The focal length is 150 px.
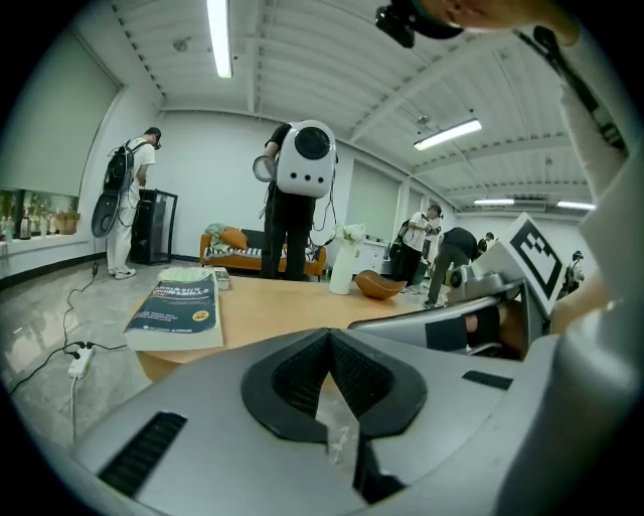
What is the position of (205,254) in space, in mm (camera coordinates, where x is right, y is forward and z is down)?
(-1442, 1561, -25)

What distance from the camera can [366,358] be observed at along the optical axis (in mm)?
75

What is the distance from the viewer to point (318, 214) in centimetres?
275.0

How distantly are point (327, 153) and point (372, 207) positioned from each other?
9.372 ft

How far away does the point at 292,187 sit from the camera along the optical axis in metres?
0.702

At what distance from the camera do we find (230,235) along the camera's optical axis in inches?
71.10

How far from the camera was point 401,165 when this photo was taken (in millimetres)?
3057

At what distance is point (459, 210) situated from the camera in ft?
13.654

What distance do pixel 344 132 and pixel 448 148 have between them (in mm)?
2046

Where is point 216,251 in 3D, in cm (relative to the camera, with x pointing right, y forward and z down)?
(-132.6, 163.1, -6.3)

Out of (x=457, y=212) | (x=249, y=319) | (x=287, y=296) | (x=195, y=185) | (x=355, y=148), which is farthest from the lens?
(x=457, y=212)

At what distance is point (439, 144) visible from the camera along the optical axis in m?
2.061

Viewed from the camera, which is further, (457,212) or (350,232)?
(457,212)

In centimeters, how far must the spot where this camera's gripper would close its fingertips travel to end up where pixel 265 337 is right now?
24.2

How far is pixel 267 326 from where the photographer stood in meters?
0.320

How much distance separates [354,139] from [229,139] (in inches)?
87.81

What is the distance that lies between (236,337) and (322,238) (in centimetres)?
264.5

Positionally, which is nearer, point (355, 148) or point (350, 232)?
point (350, 232)

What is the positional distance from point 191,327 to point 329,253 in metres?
2.598

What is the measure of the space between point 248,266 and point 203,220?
125.1 centimetres

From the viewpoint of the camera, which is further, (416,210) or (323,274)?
(416,210)

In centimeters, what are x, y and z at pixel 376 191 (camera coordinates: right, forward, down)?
(117.6, 322.3, -147.6)

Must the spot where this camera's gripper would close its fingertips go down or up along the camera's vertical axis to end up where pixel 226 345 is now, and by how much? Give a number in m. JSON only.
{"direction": "down", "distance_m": 0.108}

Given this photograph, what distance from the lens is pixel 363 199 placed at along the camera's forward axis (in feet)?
10.240

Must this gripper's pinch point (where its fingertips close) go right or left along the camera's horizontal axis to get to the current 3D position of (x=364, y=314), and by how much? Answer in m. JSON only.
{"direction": "right", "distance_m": 0.118}

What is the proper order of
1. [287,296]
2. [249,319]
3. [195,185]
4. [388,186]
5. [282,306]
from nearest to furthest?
[249,319] → [282,306] → [287,296] → [195,185] → [388,186]

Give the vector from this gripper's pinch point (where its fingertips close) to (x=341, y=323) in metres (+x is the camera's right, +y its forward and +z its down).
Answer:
(0.036, 0.281, 0.127)
